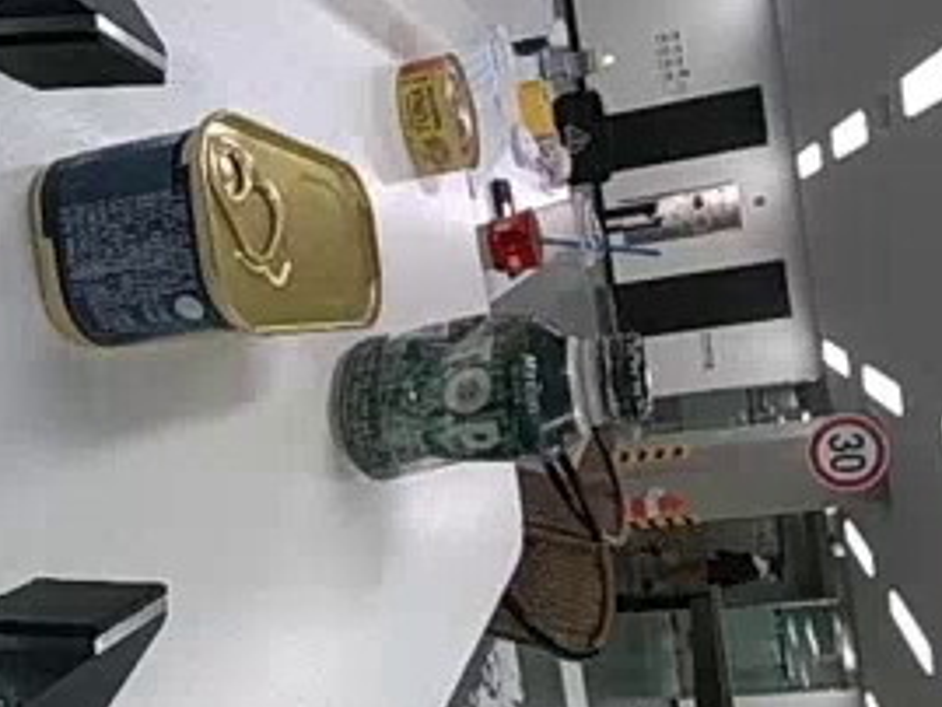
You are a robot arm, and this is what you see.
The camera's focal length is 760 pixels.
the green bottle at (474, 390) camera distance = 12.2 inches.
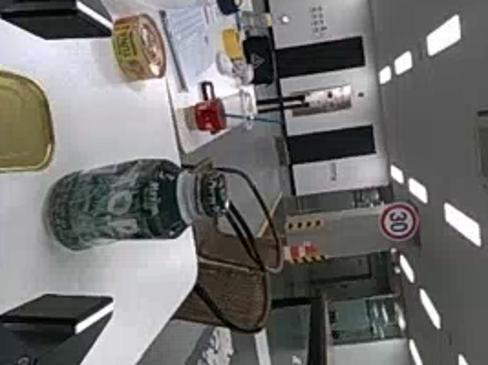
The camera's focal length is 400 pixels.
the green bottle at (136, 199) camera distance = 11.5 inches.
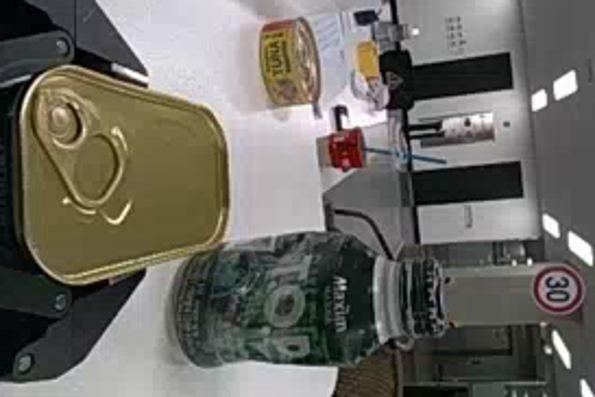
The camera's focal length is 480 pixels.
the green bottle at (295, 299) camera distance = 8.6 inches.
